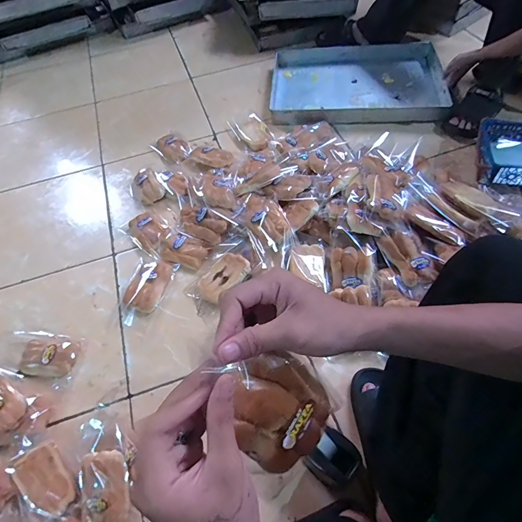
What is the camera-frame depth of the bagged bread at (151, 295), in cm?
86.5
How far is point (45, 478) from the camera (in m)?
0.62
